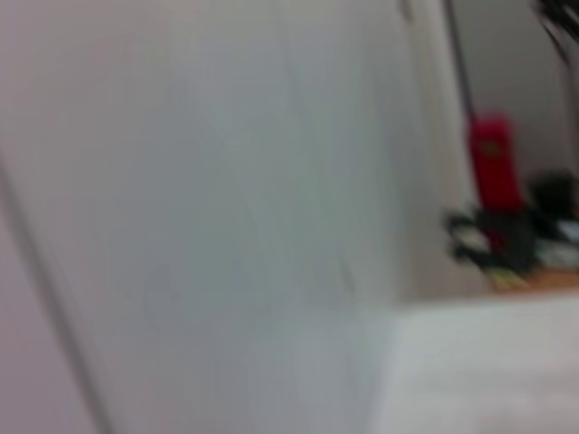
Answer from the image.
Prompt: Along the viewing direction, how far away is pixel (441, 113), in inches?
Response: 53.2 in

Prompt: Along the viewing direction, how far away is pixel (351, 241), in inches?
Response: 27.3 in

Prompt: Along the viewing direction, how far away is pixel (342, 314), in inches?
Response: 24.5 in

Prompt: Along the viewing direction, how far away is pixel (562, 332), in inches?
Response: 26.7 in

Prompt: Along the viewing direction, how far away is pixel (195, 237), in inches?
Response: 14.8 in

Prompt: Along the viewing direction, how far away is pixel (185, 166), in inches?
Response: 14.9 in

